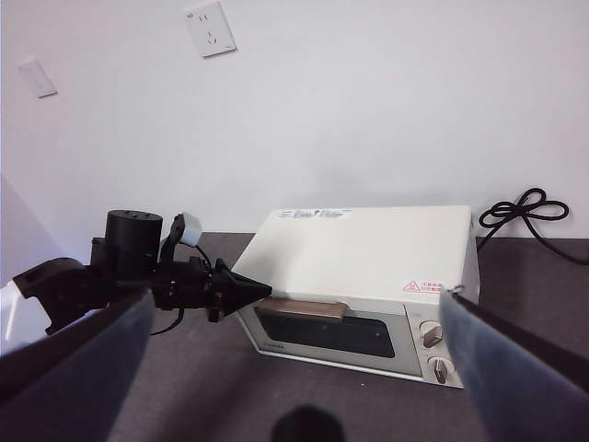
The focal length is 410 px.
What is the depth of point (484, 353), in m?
0.11
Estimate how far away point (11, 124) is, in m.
1.23
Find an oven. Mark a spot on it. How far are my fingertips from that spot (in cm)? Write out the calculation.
Where the fingertips would meet: pixel (301, 299), depth ≈ 13.4 cm
Oven: pixel (369, 249), depth ≈ 62.2 cm
Forward = object depth − fingertip depth = 62.2 − 13.4 = 48.8 cm
Right of the fingertips ≈ 10.2 cm
Down from the fingertips ≈ 1.8 cm
Distance = √(forward² + right² + down²) = √(48.8² + 10.2² + 1.8²) = 49.9 cm
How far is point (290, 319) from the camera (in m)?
0.65
